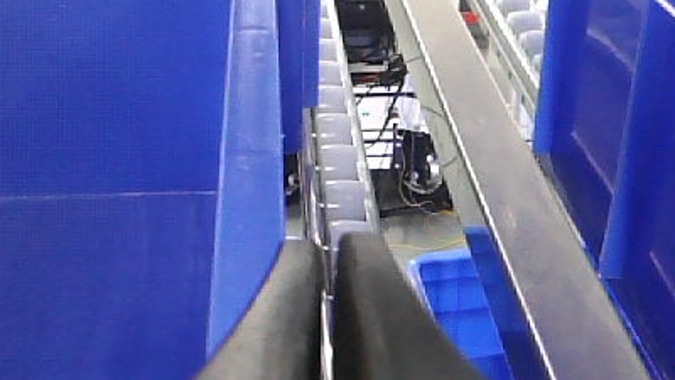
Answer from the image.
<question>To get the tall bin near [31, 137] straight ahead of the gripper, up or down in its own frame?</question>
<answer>down</answer>
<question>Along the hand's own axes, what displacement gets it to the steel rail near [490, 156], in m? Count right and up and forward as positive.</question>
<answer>(+0.086, -0.122, +0.285)</answer>
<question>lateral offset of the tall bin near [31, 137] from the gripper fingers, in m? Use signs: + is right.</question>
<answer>-0.147</answer>
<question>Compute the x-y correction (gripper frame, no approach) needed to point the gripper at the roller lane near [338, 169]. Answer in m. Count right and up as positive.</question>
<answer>(+0.008, -0.153)</answer>
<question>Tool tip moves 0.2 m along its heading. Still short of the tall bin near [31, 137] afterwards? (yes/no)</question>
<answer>yes</answer>
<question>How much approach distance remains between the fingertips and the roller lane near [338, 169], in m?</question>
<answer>0.330</answer>
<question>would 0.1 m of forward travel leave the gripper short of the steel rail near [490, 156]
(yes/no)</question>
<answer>yes</answer>
